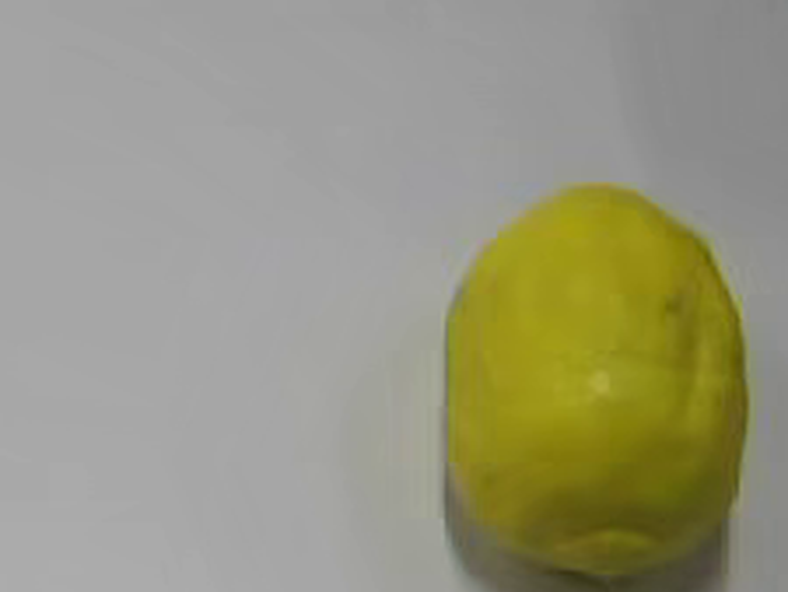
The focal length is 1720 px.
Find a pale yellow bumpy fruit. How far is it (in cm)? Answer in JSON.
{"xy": [600, 383], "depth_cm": 30.6}
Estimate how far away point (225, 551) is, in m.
0.362
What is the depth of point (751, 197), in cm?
41.1
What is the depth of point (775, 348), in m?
0.382
